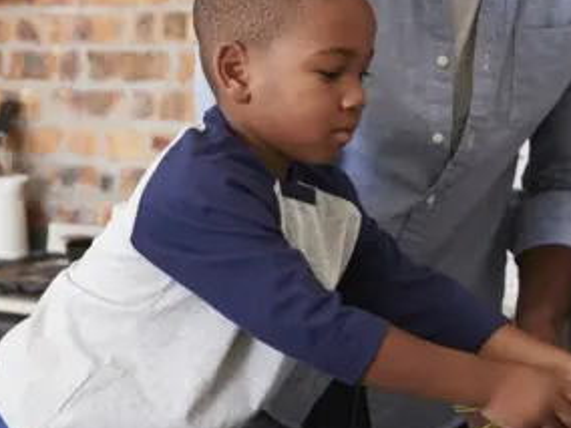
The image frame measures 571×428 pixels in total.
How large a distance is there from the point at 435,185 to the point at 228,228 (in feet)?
1.44

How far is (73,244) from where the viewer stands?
2.98 meters

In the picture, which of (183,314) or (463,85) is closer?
(183,314)

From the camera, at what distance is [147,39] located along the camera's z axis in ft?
10.5

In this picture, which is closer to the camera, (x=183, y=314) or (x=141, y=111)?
(x=183, y=314)

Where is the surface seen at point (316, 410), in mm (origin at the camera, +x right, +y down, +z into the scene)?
(33, 210, 1552)

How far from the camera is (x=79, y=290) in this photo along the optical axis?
1.35 metres

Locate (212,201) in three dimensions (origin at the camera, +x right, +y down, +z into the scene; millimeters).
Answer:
(-61, -10, 1206)

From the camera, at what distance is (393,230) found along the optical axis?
5.21 ft

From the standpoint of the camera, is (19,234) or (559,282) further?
(19,234)

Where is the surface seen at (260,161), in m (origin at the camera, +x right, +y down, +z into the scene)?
(-0.02, -0.05, 1.28)

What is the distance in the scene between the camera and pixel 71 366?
133 centimetres

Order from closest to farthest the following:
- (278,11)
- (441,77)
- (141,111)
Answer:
(278,11) → (441,77) → (141,111)

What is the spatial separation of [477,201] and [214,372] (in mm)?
499

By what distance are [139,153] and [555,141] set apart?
1662 millimetres

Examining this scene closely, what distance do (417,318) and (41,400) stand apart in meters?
0.37

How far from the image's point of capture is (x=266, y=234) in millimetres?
1203

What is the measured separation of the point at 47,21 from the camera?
11.0ft

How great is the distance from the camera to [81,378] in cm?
132

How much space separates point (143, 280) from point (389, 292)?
0.26 m

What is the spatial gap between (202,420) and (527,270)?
0.54m

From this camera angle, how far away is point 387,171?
1565 millimetres

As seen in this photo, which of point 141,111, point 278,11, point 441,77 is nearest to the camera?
point 278,11
